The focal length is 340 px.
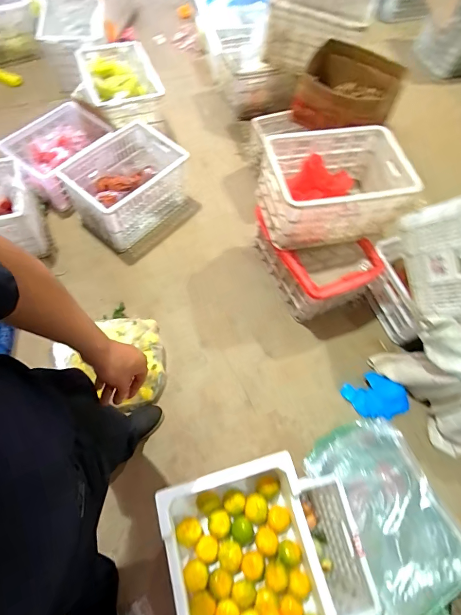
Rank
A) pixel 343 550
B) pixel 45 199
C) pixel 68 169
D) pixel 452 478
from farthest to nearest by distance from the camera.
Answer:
pixel 45 199
pixel 68 169
pixel 452 478
pixel 343 550

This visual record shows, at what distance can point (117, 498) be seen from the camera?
3.875ft

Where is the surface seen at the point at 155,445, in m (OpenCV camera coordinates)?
(-0.274, 0.506, 1.264)

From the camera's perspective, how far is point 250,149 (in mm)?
1839

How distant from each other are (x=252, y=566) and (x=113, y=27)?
8.915ft

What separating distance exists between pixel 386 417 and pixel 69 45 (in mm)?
2387

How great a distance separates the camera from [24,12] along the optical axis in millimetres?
1836

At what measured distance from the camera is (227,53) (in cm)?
200.7

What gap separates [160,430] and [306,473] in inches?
21.74

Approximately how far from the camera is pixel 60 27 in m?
1.963

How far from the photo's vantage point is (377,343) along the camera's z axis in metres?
1.489

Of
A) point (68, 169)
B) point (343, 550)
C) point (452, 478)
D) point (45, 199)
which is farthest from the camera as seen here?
point (45, 199)

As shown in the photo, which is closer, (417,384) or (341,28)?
(417,384)

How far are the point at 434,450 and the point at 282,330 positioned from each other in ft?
2.422

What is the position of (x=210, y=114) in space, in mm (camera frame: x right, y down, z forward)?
(-117, -1119, 1997)

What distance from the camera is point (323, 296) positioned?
4.358ft

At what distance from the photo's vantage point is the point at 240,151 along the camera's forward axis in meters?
1.871

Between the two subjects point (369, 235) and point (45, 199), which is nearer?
point (369, 235)

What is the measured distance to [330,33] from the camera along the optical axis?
165.3 centimetres

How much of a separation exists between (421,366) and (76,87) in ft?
7.216

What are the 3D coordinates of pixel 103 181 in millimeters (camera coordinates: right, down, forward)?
(-573, -570, 1556)

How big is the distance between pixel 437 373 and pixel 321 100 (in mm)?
1307

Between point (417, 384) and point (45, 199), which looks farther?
point (45, 199)
